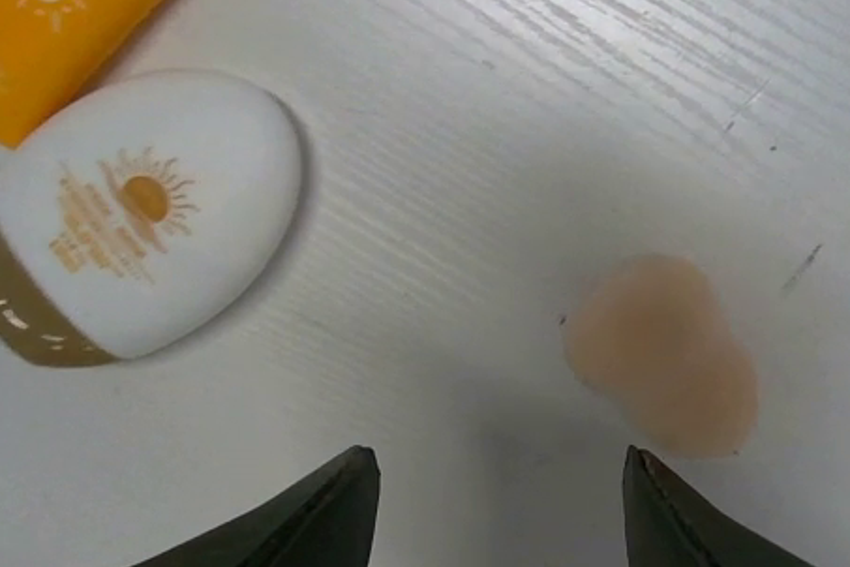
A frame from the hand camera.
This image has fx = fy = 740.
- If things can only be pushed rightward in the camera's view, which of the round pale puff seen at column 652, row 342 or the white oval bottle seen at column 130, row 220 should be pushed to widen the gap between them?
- the round pale puff
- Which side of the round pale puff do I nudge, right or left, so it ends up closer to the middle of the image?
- right
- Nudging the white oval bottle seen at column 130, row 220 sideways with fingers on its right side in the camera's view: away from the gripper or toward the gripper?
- away from the gripper
